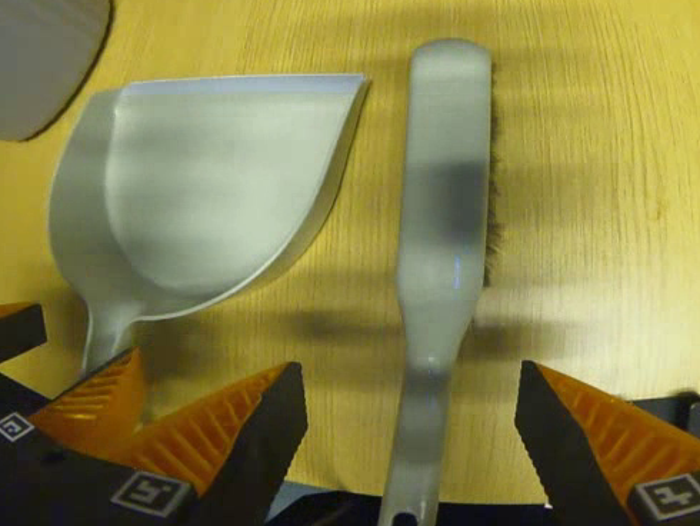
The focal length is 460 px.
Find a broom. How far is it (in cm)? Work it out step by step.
Position in the image: (442, 212)
Edges: (400, 307), (474, 313)
Apparent size = √((474 - 400)² + (313 - 307)²) = 74 px
Actual size ≈ 3.1 cm
Distance = focal length × actual size / apparent size = 460 × 3.1 / 74 = 19.3 cm
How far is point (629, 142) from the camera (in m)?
0.23
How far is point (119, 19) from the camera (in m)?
0.31
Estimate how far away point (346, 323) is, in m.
0.24
